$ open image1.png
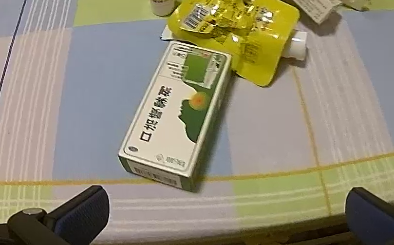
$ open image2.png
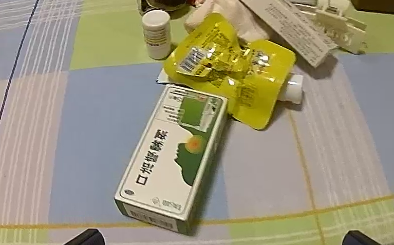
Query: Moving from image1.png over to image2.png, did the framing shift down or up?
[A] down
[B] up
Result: [B] up
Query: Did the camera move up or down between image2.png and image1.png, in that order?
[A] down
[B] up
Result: [A] down
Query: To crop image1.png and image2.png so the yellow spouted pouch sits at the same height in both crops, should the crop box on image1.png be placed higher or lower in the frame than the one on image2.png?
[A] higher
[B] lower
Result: [A] higher
